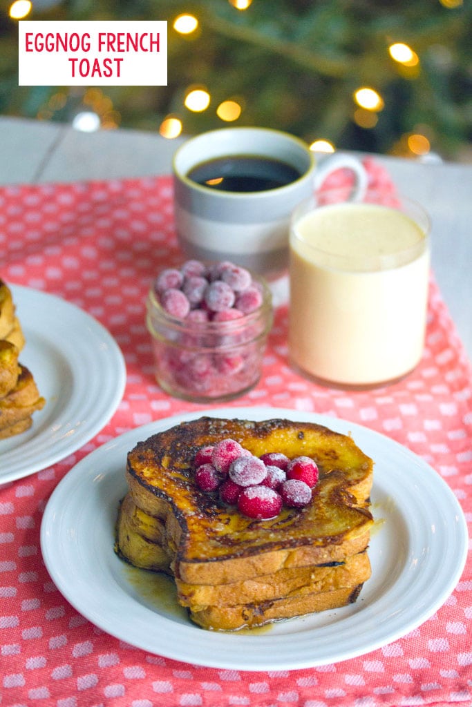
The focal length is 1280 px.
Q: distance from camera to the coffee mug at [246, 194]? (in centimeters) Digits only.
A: 77.5
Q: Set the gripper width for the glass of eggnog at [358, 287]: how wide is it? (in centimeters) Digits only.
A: 8.0
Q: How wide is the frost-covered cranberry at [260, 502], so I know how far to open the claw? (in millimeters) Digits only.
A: 15
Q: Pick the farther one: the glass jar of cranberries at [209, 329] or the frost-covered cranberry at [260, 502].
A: glass jar of cranberries
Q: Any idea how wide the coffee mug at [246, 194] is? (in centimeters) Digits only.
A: 9.8
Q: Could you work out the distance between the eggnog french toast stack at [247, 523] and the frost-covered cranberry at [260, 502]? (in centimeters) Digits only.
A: 1.2
